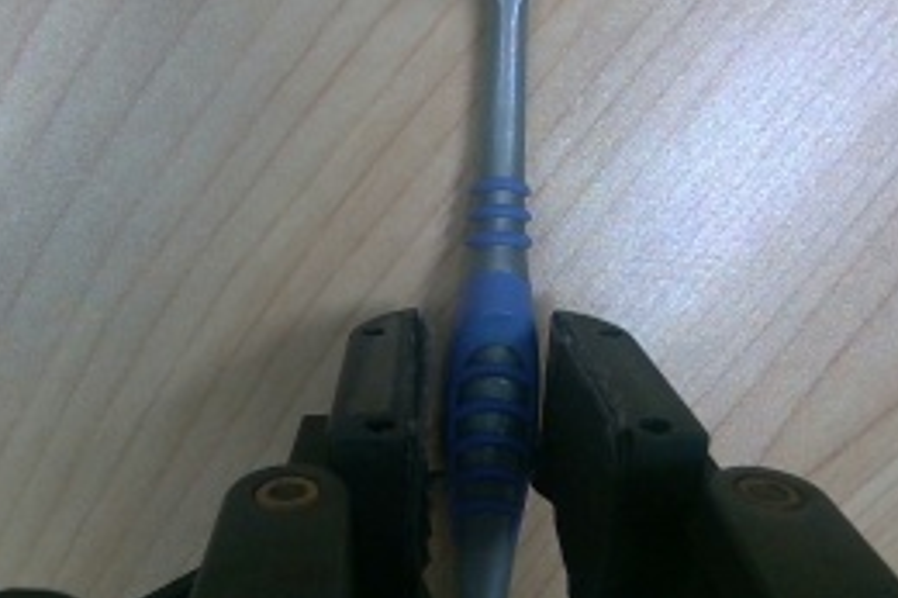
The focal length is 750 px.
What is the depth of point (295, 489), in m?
0.07
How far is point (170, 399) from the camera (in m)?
0.11
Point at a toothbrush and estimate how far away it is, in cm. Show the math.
Position in the image: (492, 357)
Edges: (455, 350), (538, 353)
Span in the image = sqrt((538 - 455)^2 + (353 - 350)^2) = 83 px
True span: about 1.0 cm
Depth = focal length * true span / span in the image = 750 * 1.0 / 83 = 9.0 cm
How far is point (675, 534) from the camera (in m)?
0.07
